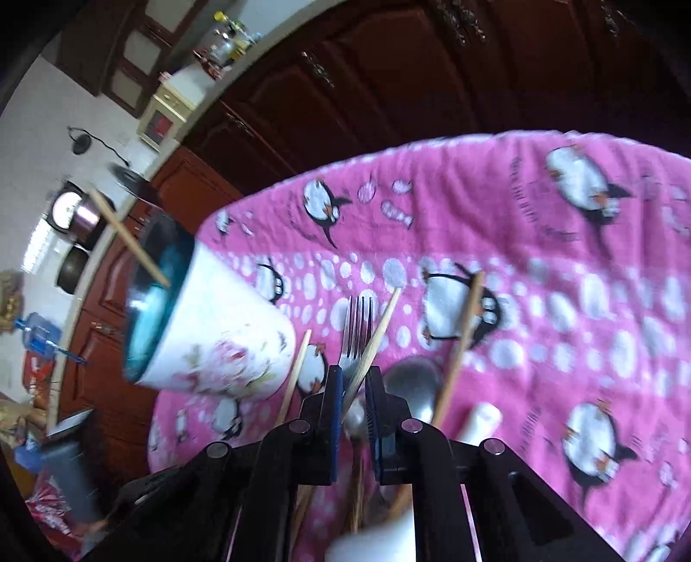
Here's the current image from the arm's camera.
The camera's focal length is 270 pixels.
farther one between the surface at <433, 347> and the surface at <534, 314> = the surface at <433, 347>
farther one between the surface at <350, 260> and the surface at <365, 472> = the surface at <350, 260>
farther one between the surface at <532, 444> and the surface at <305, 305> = the surface at <305, 305>
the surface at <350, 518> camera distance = 12.3cm
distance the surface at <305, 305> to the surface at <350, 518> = 17.1cm
